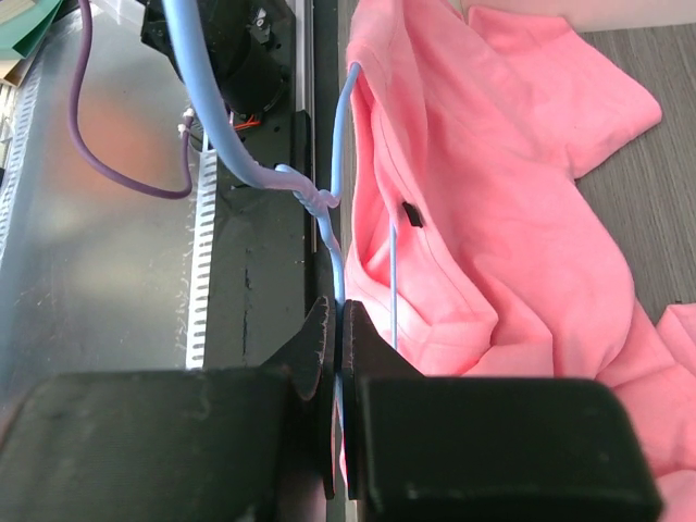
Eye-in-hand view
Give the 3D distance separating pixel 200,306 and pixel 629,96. approx. 38.6 cm
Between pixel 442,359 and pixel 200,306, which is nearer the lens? pixel 442,359
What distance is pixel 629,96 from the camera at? approx. 29.1 cm
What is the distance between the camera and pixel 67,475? approx. 3.0 cm
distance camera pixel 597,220 approx. 26.4 cm
